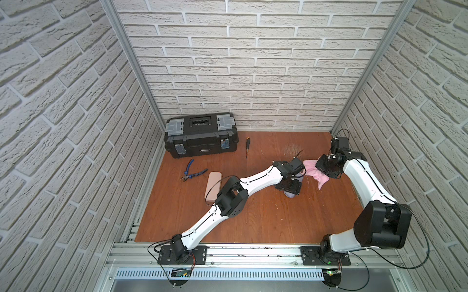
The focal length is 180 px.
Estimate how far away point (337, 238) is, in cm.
62.8
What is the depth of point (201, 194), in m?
0.936
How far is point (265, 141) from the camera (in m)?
1.178
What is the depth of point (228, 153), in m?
1.099
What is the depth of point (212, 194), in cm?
90.3
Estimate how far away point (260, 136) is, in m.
1.212
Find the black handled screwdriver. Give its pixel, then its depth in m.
(247, 143), 1.142 m
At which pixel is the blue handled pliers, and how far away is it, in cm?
(186, 176), 98.4 cm
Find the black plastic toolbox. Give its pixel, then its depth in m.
(215, 133), 0.974 m
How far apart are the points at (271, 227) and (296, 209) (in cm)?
16.0
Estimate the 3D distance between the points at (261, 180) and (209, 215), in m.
0.227
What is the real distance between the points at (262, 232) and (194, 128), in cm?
64.5
